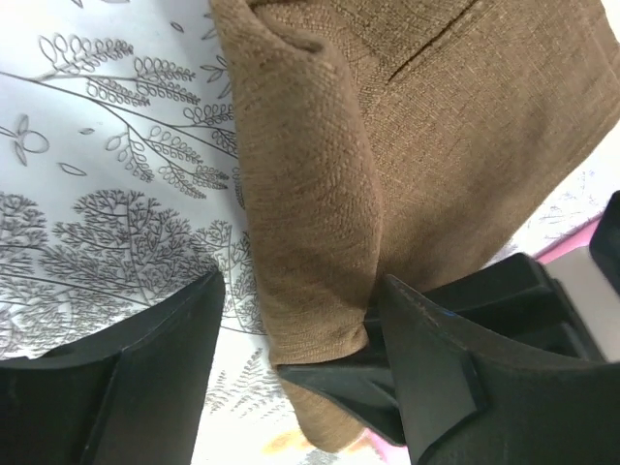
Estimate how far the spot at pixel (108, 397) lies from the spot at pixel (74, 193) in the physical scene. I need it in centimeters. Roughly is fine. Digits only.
6
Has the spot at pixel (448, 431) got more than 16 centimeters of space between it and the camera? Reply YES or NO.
NO
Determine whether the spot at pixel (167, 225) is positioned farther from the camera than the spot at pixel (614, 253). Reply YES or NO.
NO
